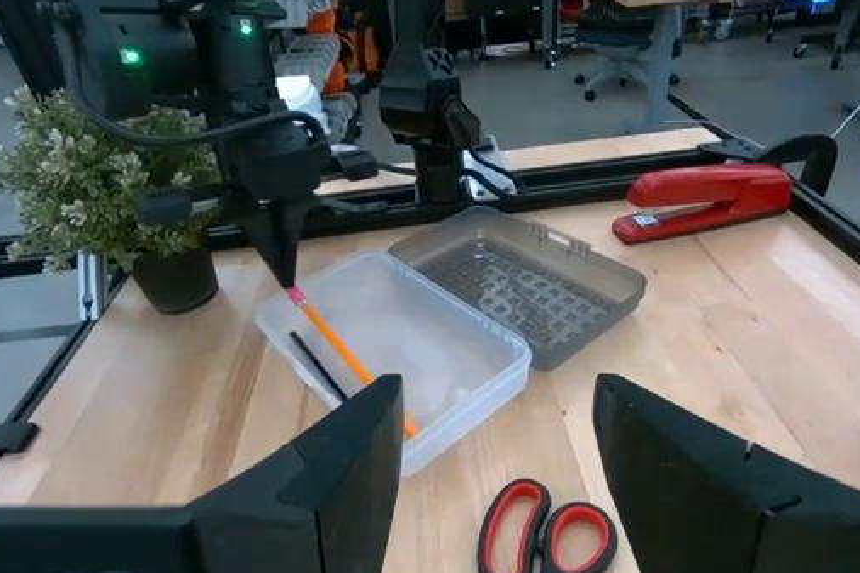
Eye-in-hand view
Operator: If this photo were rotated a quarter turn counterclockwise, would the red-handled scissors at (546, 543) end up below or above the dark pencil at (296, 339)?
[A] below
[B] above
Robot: [B]
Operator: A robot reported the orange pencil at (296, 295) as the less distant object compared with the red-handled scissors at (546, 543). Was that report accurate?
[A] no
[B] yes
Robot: [A]
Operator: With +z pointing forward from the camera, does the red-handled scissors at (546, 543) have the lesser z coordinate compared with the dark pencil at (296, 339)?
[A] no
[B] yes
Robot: [B]
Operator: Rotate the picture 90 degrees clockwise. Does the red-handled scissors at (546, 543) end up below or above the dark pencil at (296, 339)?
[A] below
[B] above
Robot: [A]
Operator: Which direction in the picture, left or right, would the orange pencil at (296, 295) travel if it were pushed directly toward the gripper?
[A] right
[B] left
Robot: [A]
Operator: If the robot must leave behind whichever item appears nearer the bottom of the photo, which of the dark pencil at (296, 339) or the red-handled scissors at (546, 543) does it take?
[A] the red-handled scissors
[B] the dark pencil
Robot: [B]
